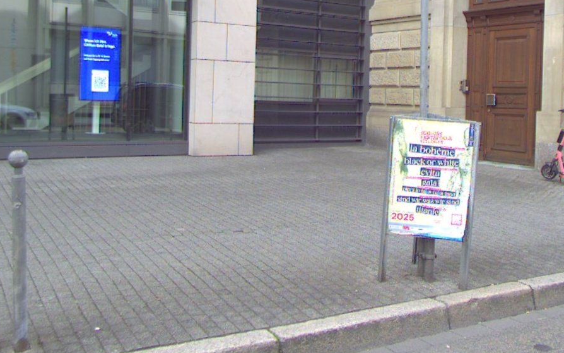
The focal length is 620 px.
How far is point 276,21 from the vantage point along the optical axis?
12971mm

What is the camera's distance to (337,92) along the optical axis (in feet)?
48.6

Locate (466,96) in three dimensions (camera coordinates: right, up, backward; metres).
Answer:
(3.76, 1.56, -12.58)

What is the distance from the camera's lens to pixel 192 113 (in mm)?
11164

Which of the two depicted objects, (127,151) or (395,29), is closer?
(127,151)

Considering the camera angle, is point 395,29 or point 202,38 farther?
point 395,29

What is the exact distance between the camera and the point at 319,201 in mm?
7437

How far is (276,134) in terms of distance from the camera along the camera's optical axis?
13216mm

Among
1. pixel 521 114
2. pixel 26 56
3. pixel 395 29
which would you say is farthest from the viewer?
pixel 26 56

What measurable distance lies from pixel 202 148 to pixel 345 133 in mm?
3933

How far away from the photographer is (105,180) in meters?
8.17

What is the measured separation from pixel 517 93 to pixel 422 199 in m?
7.84

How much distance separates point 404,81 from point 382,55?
2.82ft

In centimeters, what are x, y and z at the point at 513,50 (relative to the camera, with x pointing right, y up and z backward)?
(440, 231, -1163)

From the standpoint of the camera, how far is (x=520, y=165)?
429 inches

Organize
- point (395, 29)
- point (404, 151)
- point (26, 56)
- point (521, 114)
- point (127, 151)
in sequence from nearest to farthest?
point (404, 151) → point (127, 151) → point (521, 114) → point (395, 29) → point (26, 56)

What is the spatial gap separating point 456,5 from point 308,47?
10.6ft

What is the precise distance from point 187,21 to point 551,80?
6388 mm

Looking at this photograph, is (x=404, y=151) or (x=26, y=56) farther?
(x=26, y=56)

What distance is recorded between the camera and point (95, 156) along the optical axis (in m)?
10.2

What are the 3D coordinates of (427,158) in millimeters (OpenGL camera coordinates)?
(1107, 134, -4753)

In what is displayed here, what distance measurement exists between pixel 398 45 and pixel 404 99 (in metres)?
1.14

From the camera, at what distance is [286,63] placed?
13.1 meters
